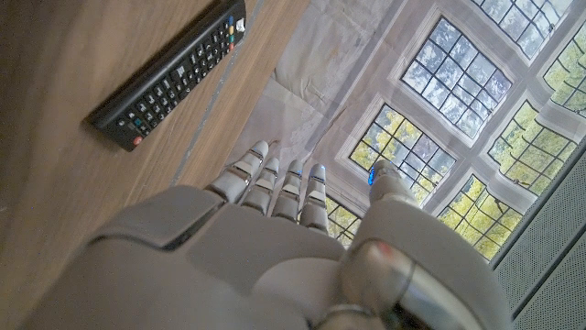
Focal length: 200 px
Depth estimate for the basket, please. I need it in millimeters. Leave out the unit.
Basket not found

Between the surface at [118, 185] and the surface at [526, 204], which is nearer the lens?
surface at [118, 185]

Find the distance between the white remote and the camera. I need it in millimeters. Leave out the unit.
White remote not found

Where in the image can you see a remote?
[169, 77]

